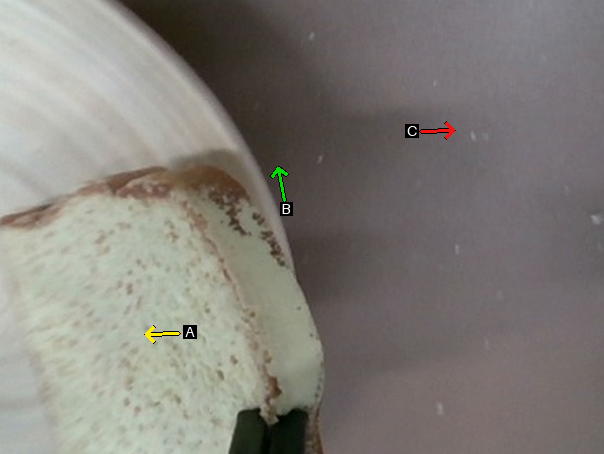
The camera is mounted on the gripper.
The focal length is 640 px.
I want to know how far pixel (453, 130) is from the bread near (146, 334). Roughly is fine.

The bread near (146, 334) lies at a distance from pixel (453, 130) of about 5 in.

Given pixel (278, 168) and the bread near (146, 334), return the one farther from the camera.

Comparing the bread near (146, 334) and pixel (278, 168), the more distant object is pixel (278, 168).

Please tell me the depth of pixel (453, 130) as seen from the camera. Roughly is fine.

The z-distance from the camera to pixel (453, 130) is 9 in.

